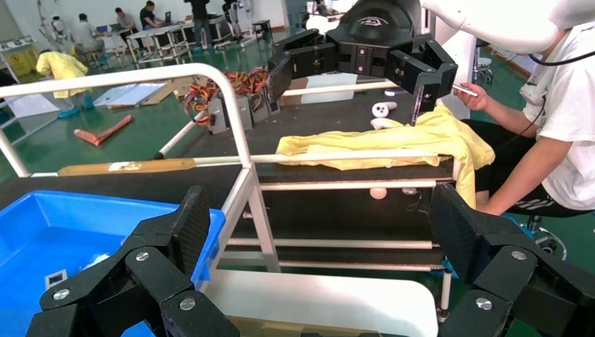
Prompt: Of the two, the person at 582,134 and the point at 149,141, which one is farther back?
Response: point at 149,141

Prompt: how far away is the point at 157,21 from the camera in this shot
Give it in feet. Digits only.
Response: 22

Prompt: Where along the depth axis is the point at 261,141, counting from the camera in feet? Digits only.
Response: 5

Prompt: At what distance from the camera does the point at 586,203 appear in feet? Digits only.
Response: 4

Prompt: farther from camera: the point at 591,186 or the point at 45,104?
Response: point at 45,104

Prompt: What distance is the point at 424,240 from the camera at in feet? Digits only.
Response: 4

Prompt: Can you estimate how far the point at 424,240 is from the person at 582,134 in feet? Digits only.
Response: 2

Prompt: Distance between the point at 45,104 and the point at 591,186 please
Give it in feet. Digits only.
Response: 19

